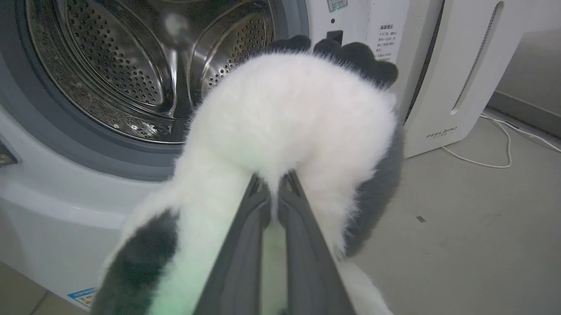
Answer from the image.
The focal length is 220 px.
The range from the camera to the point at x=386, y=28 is 27.0 centimeters.
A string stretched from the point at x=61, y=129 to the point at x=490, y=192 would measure 102.8 centimeters.
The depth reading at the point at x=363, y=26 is 26.5 centimeters.
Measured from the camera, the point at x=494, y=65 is 61.9 centimeters away.
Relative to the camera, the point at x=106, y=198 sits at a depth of 29.7 centimeters.
